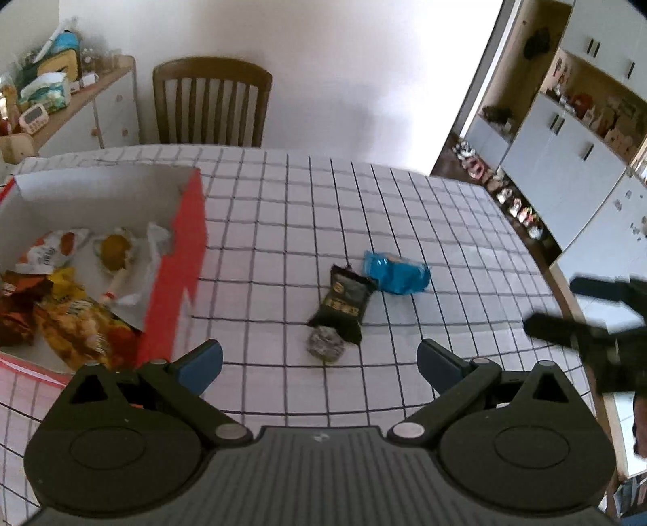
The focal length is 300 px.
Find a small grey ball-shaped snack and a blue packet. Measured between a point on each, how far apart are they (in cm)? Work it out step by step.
Small grey ball-shaped snack: pixel (326, 344), depth ~ 26.1 cm
Blue packet: pixel (394, 273), depth ~ 32.8 cm
Offset across the image ~ 9.9 cm
Depth offset = 32.8 - 26.1 = 6.7 cm
Straight-line distance = sqrt(offset across the image**2 + depth offset**2) = sqrt(9.9**2 + 6.7**2) = 12.0 cm
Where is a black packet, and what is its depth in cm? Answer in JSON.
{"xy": [344, 302], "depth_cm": 30.0}
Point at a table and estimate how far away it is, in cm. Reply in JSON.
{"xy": [283, 211], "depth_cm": 40.2}
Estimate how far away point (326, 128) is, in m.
1.08
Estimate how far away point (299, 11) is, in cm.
71.0
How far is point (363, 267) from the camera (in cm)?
36.3
